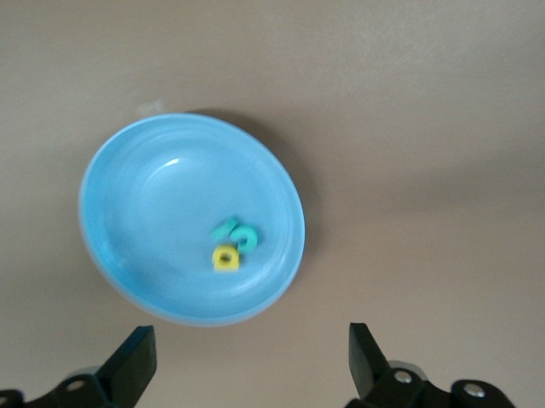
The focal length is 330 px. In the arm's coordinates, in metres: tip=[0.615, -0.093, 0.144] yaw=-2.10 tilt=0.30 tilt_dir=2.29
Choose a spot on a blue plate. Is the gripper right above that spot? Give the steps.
Blue plate: pixel (173, 174)
Going straight down, the gripper lands at: (277, 222)
Gap right in the image ≈ -0.090 m
Gap up in the image ≈ 0.043 m
Image right, in the arm's axes = (cos(yaw), sin(yaw)) = (cos(-2.10), sin(-2.10)) = (-0.505, -0.863)
Image up, in the arm's axes = (-sin(yaw), cos(yaw)) = (0.863, -0.505)
Move = gap right × image right + gap up × image up = -0.090 × (-0.505, -0.863) + 0.043 × (0.863, -0.505) = (0.083, 0.056) m
Goal = tip + move = (0.615, -0.093) + (0.083, 0.056) = (0.698, -0.037) m
Distance to move = √(0.083² + 0.056²) = 0.100 m
Lined up (within 0.02 m)? 0.100 ≥ 0.02, so no
